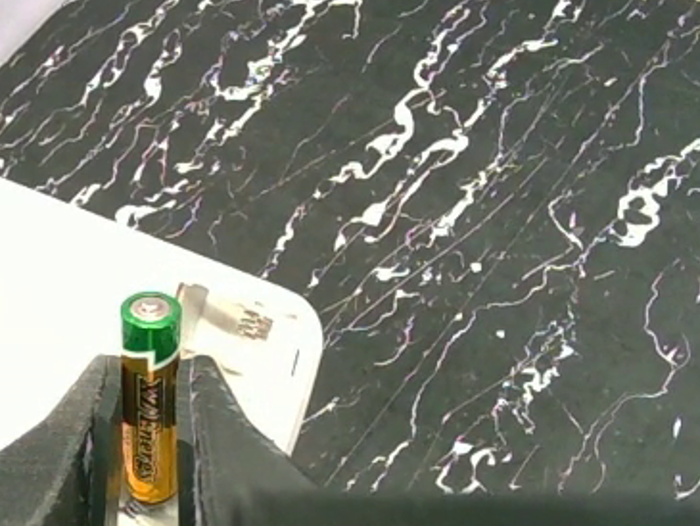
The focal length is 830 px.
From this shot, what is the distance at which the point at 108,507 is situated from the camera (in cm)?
13.0

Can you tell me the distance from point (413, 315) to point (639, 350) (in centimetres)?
12.6

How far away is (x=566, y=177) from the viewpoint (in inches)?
22.20

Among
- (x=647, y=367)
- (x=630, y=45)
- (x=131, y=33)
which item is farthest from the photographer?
(x=131, y=33)

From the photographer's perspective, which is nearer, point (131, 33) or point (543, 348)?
point (543, 348)

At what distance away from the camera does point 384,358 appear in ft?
1.697

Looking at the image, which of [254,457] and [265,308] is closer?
[254,457]

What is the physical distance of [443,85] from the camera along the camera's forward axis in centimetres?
62.7

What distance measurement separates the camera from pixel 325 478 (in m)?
0.483

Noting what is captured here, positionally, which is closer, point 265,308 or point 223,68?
point 265,308

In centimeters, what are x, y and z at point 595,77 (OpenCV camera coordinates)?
(16.1, -12.5, 60.3)

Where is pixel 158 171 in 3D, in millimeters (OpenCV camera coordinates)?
(-151, -72, 640)

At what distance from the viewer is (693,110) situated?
0.573 m

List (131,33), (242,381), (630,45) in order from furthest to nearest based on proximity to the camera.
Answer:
1. (131,33)
2. (630,45)
3. (242,381)

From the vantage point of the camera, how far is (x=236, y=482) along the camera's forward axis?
86 millimetres

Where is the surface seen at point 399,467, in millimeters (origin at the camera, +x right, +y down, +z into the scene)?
(26, 115, 479)

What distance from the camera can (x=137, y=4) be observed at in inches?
29.97

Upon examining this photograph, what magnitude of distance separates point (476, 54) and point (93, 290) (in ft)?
1.716

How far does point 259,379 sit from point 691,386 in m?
0.388

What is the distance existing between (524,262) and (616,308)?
0.059m

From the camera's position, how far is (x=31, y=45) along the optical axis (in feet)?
2.511

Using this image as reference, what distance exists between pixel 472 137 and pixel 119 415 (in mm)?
493

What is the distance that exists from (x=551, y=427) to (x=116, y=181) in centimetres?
37.0
